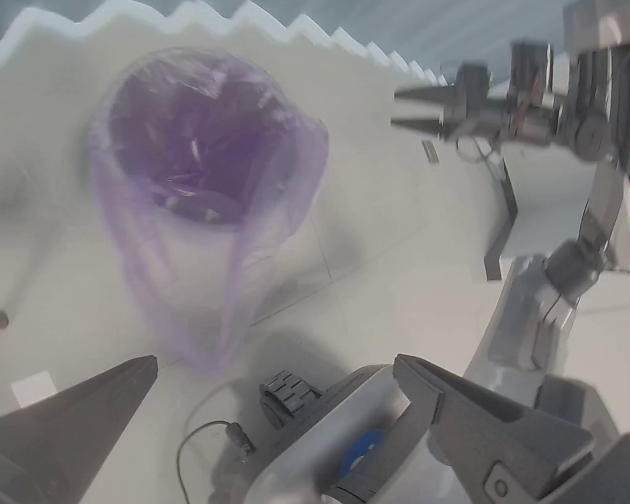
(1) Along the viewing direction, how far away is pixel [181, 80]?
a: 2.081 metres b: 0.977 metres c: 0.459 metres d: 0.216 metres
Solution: d: 0.216 metres
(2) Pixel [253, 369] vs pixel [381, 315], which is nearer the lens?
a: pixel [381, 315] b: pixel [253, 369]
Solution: b: pixel [253, 369]
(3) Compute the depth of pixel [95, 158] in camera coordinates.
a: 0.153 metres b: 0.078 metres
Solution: a: 0.153 metres
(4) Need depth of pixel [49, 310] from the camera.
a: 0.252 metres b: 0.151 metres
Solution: a: 0.252 metres
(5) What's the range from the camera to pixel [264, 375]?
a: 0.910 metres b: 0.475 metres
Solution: b: 0.475 metres
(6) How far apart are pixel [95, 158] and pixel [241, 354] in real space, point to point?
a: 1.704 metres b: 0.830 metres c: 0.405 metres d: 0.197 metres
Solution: c: 0.405 metres
